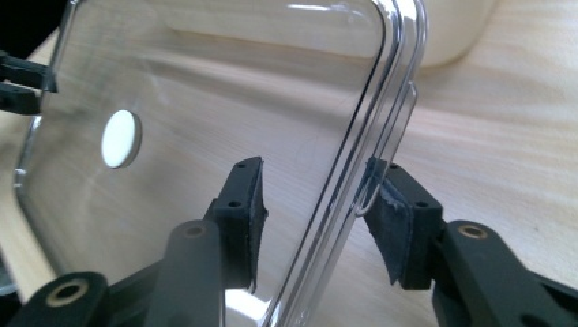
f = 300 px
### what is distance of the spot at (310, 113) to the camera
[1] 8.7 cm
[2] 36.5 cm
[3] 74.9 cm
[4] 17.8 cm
[4]

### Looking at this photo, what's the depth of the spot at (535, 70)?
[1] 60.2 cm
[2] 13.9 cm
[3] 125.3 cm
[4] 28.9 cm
[2]

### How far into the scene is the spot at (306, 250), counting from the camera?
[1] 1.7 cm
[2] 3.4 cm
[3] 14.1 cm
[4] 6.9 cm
[3]

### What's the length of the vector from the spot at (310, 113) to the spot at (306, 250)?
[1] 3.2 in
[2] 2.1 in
[1]

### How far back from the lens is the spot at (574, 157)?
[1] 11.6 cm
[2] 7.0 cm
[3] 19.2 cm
[1]

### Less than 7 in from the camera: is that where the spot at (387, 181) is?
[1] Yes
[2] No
[1]

